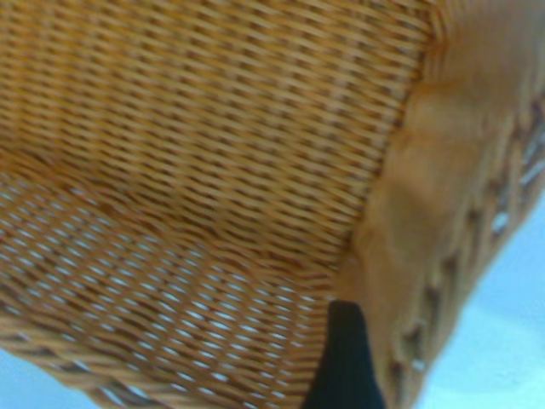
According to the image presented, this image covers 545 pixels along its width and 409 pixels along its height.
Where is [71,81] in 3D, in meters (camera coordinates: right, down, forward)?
(-0.096, -0.062, 0.255)

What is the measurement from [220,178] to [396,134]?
0.270 feet

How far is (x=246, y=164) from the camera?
0.779ft

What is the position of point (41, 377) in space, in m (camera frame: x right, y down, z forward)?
(-0.135, 0.101, 0.310)

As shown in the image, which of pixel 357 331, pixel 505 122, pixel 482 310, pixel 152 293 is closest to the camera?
pixel 357 331

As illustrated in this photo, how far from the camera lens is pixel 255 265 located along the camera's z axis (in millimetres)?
235

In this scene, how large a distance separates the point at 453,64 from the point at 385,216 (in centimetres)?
5.9

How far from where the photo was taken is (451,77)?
0.18 m

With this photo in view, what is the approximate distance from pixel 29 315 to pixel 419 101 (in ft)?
0.56

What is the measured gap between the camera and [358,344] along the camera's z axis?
10.3 centimetres

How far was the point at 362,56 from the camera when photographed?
21.5cm

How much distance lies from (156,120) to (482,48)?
0.481 ft

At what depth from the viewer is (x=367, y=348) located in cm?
10.2

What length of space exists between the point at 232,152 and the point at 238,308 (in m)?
0.07

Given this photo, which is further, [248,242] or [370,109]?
[248,242]

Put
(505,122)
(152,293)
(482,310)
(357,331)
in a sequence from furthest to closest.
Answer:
(482,310) > (152,293) > (505,122) > (357,331)

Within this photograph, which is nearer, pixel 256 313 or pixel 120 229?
pixel 256 313

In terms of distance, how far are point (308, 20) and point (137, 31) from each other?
0.263 ft

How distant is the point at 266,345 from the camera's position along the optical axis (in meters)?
0.20

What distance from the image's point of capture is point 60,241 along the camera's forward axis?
22.9cm

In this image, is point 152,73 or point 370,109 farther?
point 152,73

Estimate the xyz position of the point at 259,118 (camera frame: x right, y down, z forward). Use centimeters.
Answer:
(-0.4, -4.0, 23.2)

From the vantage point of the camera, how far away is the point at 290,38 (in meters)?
0.22
